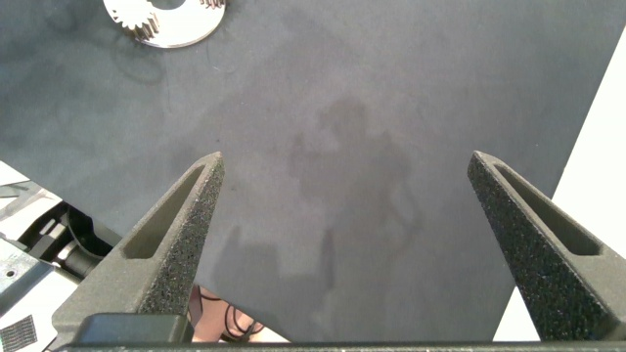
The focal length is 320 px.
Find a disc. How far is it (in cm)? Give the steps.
Position in the image: (167, 30)
Endpoints: (118, 24), (218, 24)
Size in the image = 218 - 118 = 100 px
Actual size ≈ 10.9 cm
Distance from the camera = focal length · actual size / size in the image = 320 · 10.9 / 100 = 34.9 cm
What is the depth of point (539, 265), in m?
0.084
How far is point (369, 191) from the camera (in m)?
0.390
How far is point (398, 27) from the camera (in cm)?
43.2
